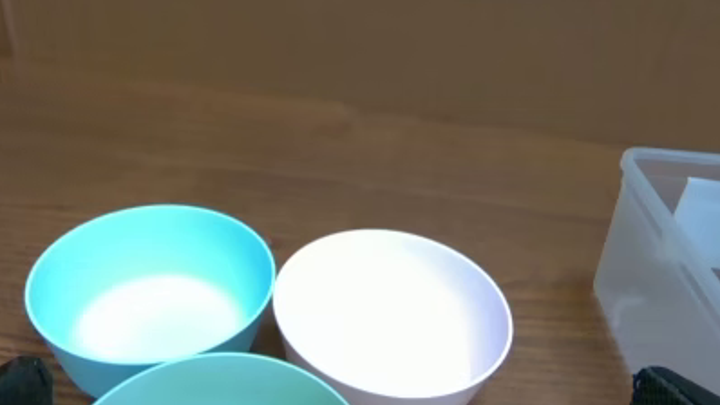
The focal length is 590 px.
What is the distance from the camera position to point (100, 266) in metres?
0.33

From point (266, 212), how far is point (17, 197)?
17.8 cm

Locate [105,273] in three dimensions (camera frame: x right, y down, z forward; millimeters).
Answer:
(-145, 41, 333)

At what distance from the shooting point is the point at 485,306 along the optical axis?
1.031 ft

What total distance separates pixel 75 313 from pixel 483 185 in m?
0.33

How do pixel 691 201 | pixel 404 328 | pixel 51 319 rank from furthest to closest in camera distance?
pixel 691 201
pixel 404 328
pixel 51 319

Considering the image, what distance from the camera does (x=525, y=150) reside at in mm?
569

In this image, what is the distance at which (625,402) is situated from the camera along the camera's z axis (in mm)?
321

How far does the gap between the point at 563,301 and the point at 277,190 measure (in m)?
0.22

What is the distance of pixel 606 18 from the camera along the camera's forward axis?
546 mm

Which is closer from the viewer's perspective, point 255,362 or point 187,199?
point 255,362

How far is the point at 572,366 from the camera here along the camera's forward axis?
1.110 feet

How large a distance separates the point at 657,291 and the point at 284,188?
0.27 m

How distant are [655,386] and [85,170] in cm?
44.7

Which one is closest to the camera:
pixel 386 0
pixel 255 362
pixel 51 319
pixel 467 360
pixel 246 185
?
pixel 255 362

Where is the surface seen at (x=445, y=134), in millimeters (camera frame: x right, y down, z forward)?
(84, -67, 581)

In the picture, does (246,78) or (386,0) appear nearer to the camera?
(386,0)

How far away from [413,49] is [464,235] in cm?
22.8

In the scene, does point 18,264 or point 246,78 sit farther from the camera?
point 246,78

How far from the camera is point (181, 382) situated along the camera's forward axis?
0.816 feet

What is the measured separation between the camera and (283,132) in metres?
0.55

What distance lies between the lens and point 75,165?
0.46m

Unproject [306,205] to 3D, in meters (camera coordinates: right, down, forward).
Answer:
(-0.041, 0.002, 0.445)
